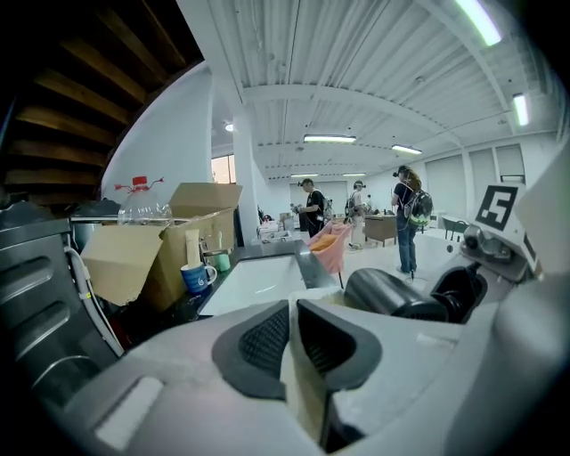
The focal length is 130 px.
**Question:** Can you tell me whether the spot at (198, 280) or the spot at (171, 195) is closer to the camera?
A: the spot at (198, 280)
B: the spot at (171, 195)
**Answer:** A

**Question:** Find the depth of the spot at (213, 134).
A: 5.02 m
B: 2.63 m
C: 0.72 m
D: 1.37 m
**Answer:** B

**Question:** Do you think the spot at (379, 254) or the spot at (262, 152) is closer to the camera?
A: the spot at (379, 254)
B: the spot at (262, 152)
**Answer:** A

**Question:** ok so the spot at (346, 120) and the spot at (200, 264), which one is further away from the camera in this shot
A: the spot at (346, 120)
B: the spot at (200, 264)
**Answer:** A

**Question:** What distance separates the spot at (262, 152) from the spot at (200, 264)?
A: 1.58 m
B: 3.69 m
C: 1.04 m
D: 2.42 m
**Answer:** B

